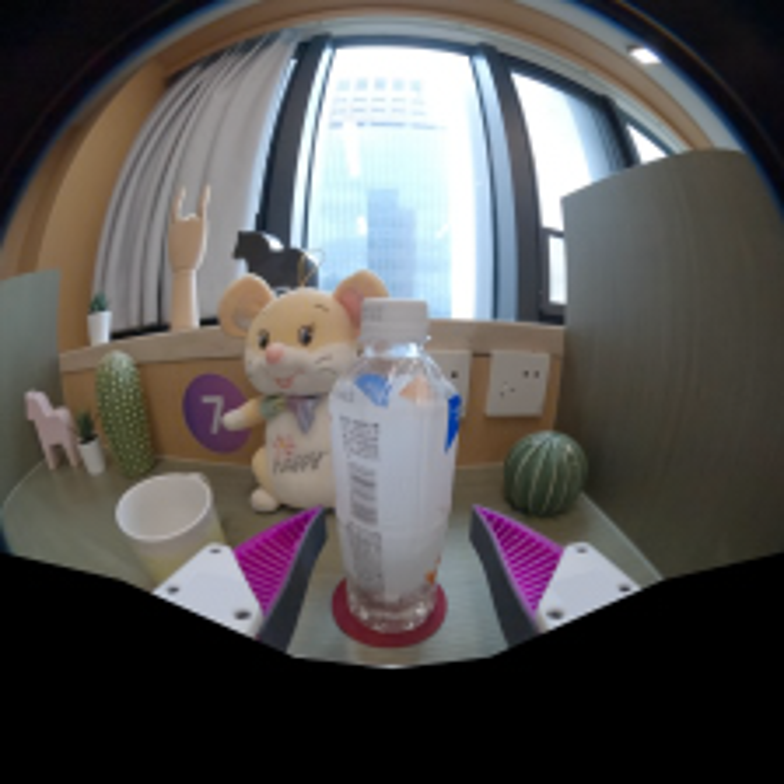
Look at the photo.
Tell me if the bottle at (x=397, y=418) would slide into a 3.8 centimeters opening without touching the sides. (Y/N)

N

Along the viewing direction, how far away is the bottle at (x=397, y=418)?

approximately 12 centimeters

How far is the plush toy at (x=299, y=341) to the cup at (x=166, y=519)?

approximately 21 centimeters

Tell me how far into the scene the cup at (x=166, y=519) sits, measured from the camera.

approximately 20 centimeters

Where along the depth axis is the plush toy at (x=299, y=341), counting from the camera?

approximately 27 centimeters

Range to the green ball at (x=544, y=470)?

approximately 28 centimeters

